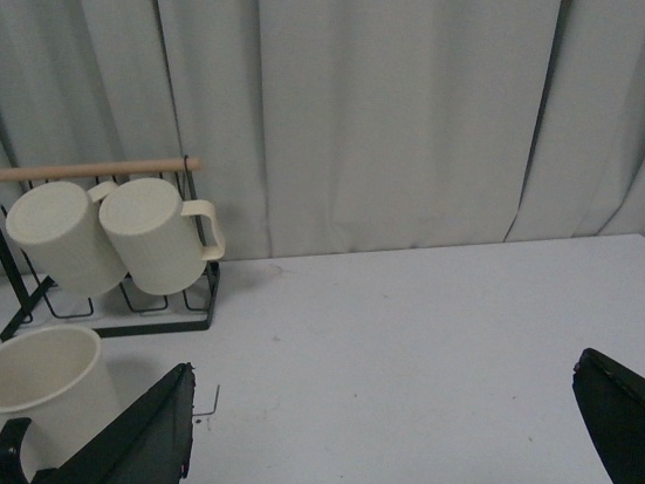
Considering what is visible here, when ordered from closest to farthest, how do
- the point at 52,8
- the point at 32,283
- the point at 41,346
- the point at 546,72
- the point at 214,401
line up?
the point at 41,346 < the point at 214,401 < the point at 52,8 < the point at 546,72 < the point at 32,283

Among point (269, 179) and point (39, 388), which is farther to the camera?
point (269, 179)

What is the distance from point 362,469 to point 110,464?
13.27 inches

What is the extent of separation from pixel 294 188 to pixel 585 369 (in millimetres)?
506

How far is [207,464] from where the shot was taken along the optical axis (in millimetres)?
373

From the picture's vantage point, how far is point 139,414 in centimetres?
8.0

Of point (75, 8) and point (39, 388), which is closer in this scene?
point (39, 388)

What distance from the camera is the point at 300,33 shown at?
1.564 feet

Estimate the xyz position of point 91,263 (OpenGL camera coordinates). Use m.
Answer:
(-0.225, -0.021, -0.456)

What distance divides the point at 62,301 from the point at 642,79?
0.74 m

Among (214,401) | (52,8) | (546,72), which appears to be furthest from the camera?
(546,72)

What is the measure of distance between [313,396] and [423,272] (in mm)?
257

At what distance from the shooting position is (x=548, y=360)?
18.41 inches

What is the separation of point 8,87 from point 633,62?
2.228 ft

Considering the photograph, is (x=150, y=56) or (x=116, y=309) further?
(x=116, y=309)

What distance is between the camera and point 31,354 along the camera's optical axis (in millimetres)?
388

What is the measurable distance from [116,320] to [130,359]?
2.85 inches

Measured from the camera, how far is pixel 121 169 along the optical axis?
49.4 centimetres

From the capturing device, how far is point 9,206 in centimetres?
54.2

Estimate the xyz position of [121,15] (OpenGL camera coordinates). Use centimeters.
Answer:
(-19.4, 21.8, -45.7)

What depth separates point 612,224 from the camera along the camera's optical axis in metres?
0.68

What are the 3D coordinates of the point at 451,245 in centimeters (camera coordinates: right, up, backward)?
(18.7, -0.5, -67.7)

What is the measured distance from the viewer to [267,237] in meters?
0.64
